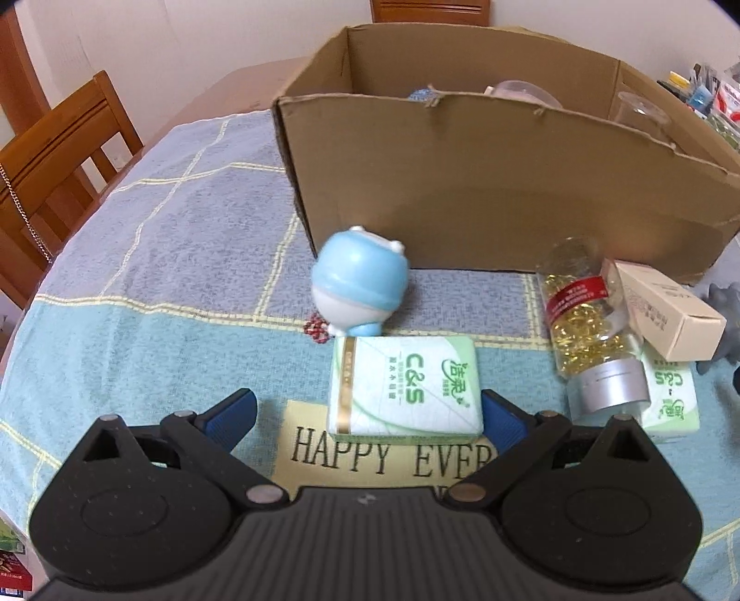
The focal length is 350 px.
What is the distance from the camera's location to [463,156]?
0.415 feet

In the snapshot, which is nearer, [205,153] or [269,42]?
[205,153]

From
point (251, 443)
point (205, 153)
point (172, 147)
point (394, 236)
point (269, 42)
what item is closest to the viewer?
point (251, 443)

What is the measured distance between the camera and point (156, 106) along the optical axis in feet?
3.613

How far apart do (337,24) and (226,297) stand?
115.5 centimetres

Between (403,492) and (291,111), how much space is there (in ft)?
0.444

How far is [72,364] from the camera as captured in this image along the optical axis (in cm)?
17.5

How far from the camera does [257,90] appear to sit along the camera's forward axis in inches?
17.02

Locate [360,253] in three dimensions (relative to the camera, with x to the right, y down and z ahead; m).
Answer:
(-0.003, -0.025, 0.152)

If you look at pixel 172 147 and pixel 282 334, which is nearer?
pixel 282 334

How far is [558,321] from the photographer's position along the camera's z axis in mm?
142

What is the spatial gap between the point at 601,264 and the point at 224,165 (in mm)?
314

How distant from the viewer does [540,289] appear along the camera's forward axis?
166mm

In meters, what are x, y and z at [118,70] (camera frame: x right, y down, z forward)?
(-1.076, -1.045, 0.916)

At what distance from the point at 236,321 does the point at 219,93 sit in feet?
1.611

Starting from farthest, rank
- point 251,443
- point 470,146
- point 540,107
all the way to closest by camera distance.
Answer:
point 251,443
point 470,146
point 540,107

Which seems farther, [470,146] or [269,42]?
[269,42]

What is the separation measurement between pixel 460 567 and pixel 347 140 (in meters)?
0.142

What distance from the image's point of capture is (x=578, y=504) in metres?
0.049

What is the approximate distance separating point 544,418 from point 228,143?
0.369m

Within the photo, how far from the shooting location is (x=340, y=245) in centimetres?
15.6

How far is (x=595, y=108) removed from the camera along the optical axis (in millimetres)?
259

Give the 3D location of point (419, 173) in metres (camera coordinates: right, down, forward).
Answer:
(0.023, -0.058, 0.138)
